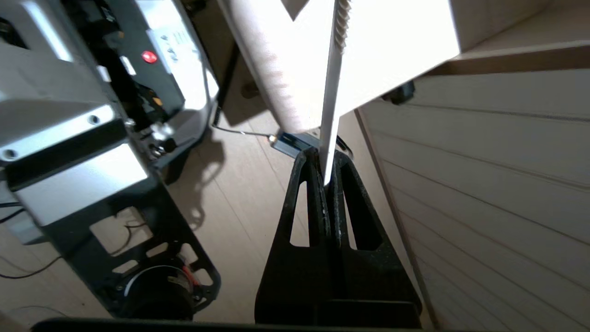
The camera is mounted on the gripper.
How far away does pixel (302, 40) sit from the point where this was shot, in cm? Approximately 25.9 centimetres.
How far is pixel (238, 309) away from pixel (246, 299), in cm? Approximately 5.1 centimetres.
How far away from the viewer does pixel (288, 73) sit, in cm? Approximately 26.1 centimetres.
What's farther from the viewpoint: pixel (446, 57) or pixel (238, 309)? Pixel (238, 309).
How far apart are pixel (392, 19) and pixel (302, 40) in real space, point to point, in cm? Approximately 8.9 centimetres.
distance from camera to pixel (246, 299), in cm? Approximately 111.5 centimetres.
Which is nearer to the camera, would you say: pixel (392, 19) or pixel (276, 195)? Pixel (392, 19).
